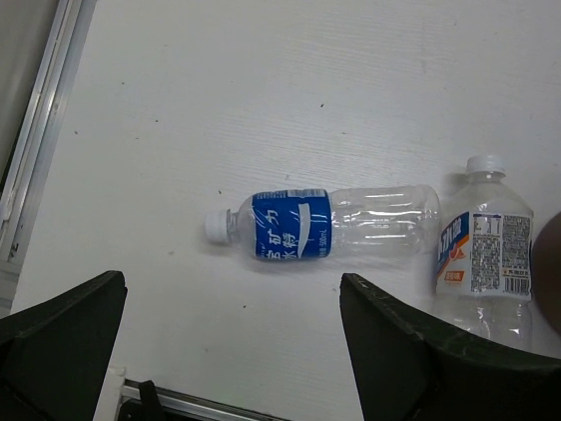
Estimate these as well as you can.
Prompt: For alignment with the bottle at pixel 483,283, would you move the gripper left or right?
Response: right

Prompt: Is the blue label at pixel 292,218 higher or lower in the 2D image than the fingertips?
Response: higher

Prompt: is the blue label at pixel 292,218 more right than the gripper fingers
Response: yes

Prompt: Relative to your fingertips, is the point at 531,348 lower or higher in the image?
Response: lower

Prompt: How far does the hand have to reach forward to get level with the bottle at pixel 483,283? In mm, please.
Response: 94mm

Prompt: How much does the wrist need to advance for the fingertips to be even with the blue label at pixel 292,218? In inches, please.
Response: 5.7in

